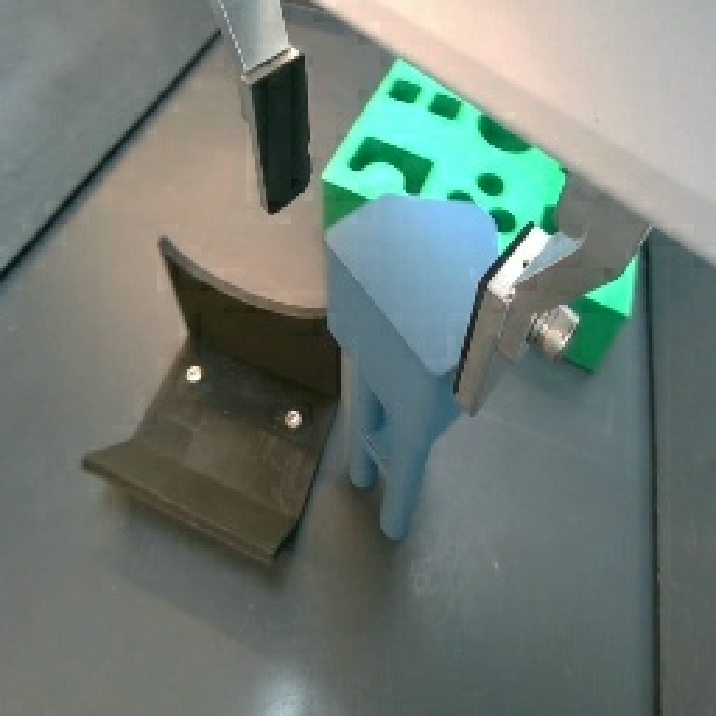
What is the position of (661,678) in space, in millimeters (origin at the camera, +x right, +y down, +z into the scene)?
(165, 128, 230)

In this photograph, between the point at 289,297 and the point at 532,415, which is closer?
the point at 532,415

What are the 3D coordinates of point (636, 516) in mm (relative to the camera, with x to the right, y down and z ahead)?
(181, 75, 274)

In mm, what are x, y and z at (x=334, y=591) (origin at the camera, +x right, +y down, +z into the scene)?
(-9, 101, 251)

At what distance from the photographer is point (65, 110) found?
0.400 meters

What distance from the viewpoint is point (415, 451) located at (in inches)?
7.07

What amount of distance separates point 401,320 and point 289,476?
154 mm

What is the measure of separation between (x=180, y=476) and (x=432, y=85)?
33.3 cm

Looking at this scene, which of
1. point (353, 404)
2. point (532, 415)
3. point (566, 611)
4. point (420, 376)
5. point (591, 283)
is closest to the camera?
point (591, 283)

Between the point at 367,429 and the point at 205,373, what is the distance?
0.136 m

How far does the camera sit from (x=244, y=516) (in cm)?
24.7

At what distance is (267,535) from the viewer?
0.236 meters

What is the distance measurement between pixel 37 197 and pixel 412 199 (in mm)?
361

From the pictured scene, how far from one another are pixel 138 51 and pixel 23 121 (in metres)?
0.134

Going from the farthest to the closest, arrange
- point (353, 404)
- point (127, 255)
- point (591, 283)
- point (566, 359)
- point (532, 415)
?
point (127, 255)
point (566, 359)
point (532, 415)
point (353, 404)
point (591, 283)

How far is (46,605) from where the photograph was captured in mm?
245

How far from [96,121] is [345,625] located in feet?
1.349

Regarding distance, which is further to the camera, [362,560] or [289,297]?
[289,297]

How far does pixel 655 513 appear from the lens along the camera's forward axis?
0.896 ft

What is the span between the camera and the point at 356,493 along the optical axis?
0.910 ft

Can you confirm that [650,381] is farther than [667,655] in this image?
Yes

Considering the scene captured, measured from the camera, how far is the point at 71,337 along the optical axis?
0.327 metres

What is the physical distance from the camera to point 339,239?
16.4 centimetres
